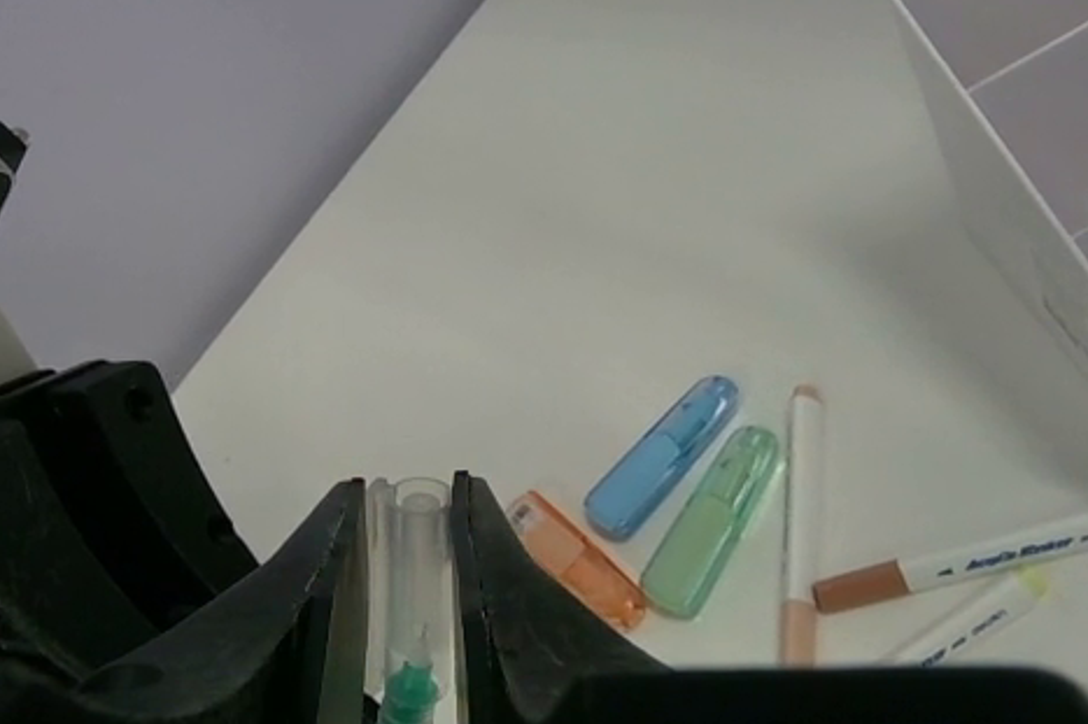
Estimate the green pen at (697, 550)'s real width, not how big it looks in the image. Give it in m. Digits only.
0.024
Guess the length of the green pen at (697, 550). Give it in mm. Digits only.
87
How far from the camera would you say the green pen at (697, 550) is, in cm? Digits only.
36.9
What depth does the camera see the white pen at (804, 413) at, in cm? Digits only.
37.6
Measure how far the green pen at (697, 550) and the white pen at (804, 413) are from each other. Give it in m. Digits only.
0.072
